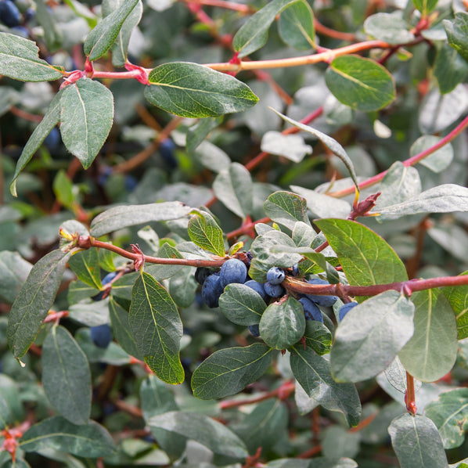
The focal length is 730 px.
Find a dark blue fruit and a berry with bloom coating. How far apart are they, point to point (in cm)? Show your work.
Dark blue fruit: pixel (211, 290), depth ≈ 30.1 cm
Berry with bloom coating: pixel (232, 271), depth ≈ 29.2 cm
Difference across the image ≈ 1.2 cm
Depth difference = 30.1 - 29.2 = 0.9 cm
Distance = sqrt(difference across the image^2 + depth difference^2) = sqrt(1.2^2 + 0.9^2) = 1.5 cm
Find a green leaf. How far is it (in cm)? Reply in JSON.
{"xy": [156, 328], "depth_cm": 29.3}
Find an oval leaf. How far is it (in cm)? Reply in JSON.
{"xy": [196, 91], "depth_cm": 30.2}
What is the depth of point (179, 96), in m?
0.307
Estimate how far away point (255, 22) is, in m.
0.354
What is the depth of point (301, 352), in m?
0.291
